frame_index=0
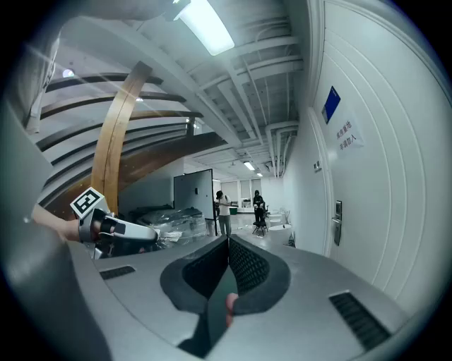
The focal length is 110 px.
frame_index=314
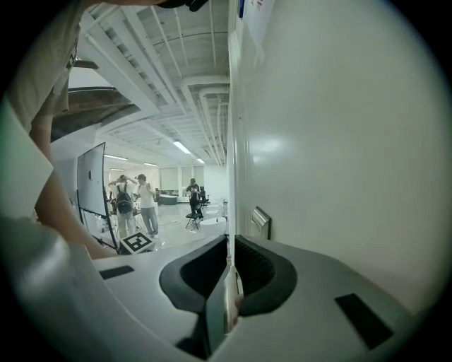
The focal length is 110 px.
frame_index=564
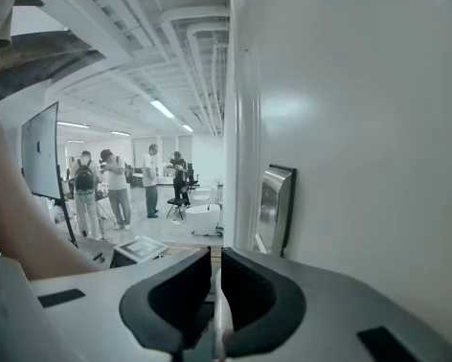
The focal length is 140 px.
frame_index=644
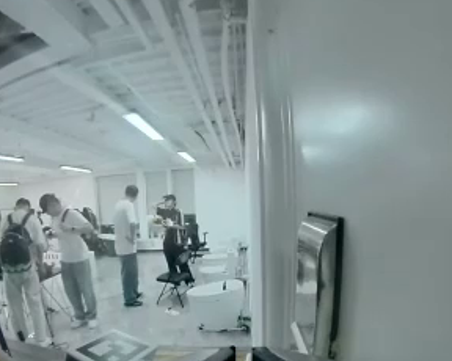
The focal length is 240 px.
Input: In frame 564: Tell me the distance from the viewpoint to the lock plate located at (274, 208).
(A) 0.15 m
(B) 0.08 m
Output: (A)
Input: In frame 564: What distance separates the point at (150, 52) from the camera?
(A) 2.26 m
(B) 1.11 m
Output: (B)
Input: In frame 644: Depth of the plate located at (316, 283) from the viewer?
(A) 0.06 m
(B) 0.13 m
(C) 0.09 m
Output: (B)
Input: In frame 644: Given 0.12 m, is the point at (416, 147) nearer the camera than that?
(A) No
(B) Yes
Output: (B)
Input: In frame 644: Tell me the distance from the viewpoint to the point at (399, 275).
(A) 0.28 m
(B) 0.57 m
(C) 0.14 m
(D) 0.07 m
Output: (D)
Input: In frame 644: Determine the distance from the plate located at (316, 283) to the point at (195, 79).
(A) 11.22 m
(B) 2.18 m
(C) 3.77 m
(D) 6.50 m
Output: (B)
